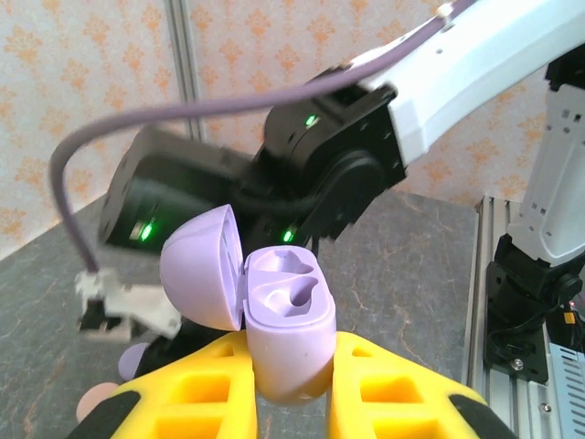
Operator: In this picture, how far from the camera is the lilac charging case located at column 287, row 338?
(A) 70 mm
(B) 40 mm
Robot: A
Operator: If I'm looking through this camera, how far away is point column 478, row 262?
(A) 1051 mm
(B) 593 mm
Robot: B
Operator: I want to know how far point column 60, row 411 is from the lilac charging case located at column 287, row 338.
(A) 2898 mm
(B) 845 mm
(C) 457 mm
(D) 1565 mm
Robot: C
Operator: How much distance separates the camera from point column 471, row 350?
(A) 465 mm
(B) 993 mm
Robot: A
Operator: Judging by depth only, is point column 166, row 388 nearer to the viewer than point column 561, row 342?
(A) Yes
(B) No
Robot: A
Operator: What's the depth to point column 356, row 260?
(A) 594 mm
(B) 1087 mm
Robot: A
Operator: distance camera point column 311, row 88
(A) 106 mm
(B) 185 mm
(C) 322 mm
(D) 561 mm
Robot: B
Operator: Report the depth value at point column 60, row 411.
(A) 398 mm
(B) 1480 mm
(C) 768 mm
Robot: A
